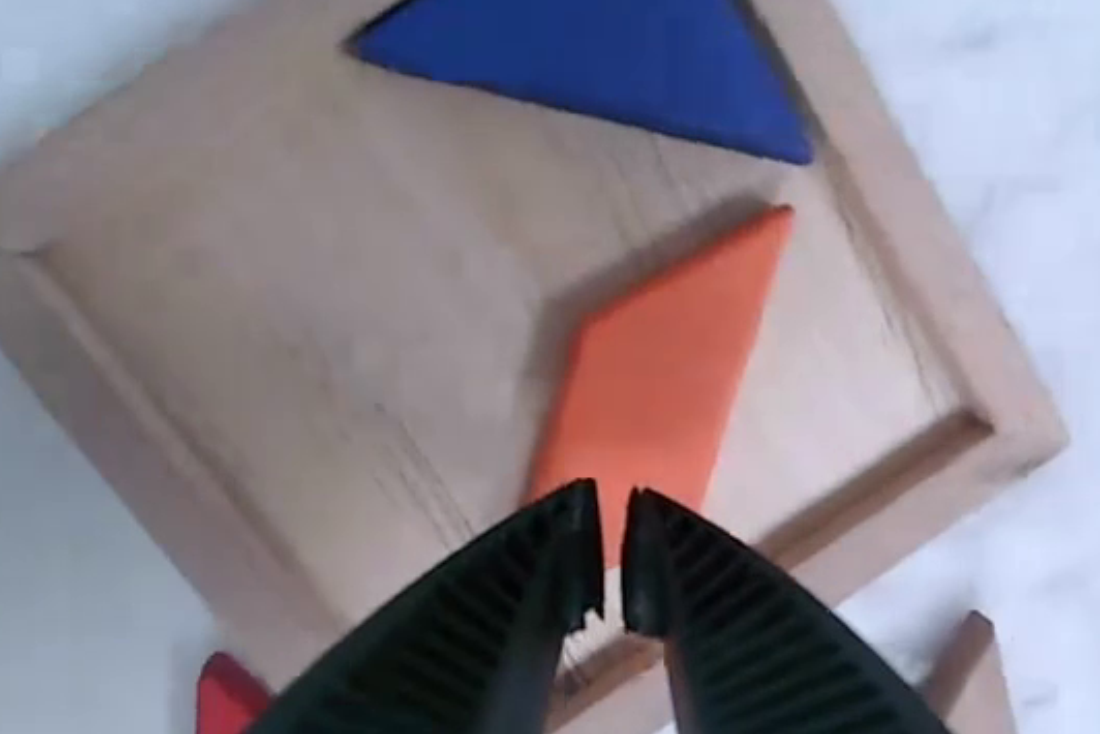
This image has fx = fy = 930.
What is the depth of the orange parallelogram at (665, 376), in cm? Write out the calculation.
Actual size ~ 2.7 cm
Opposite edges: (572, 347), (737, 400)
Size in the image = sqrt((737 - 572)**2 + (400 - 347)**2) = 173 px
Distance = focal length * actual size / size in the image = 930 * 2.7 / 173 = 14.5 cm
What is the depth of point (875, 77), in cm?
14.2
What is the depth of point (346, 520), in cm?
14.2
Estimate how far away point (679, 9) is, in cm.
13.0
